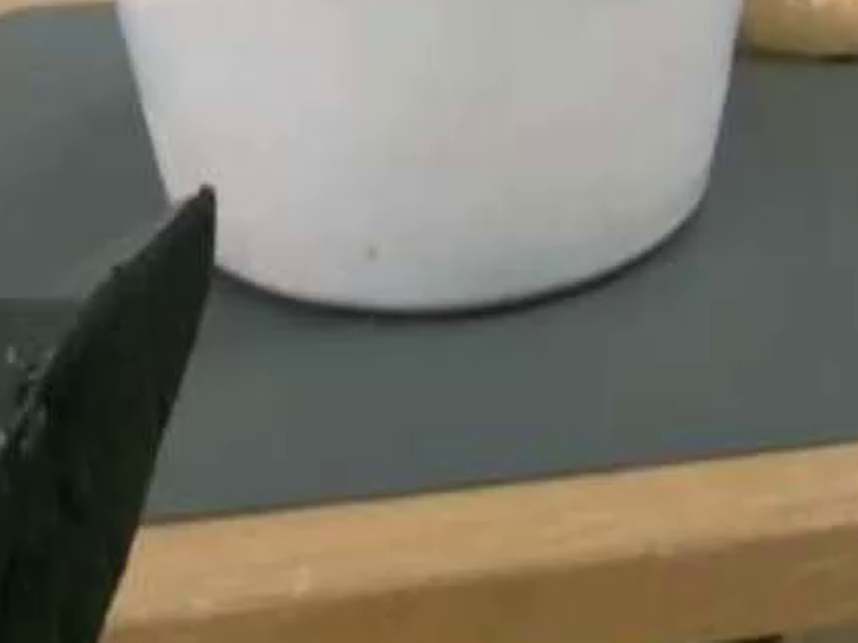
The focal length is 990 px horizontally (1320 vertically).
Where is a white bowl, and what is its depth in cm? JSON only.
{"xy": [431, 19], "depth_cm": 25.1}
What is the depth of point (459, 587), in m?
0.232
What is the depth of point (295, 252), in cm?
28.6
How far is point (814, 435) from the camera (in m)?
0.256
